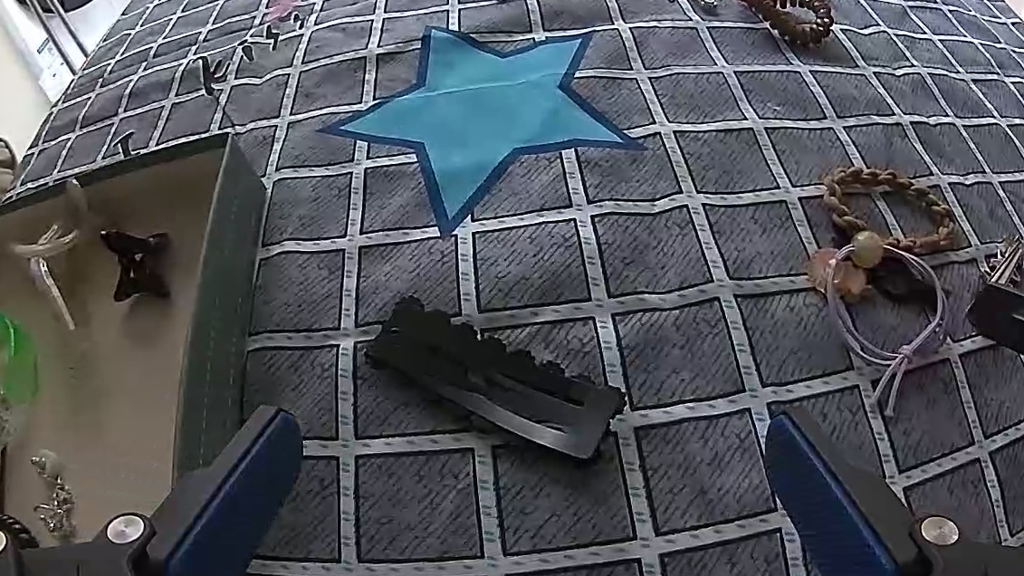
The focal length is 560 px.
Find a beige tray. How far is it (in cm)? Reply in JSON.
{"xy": [228, 283], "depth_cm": 17.4}
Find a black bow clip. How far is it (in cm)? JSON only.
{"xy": [138, 261], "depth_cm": 17.9}
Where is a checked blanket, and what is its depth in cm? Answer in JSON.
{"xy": [708, 139], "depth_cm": 22.3}
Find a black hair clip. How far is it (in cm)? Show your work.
Pixel: (495, 379)
Edges: (476, 420), (509, 347)
Size in pixels = sqrt((509 - 476)^2 + (420 - 347)^2) = 80 px
Actual size: about 2.5 cm
Depth = focal length * actual size / size in pixels = 560 * 2.5 / 80 = 17.5 cm
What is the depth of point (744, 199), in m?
0.207
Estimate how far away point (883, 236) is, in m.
0.192
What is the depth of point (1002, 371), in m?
0.157
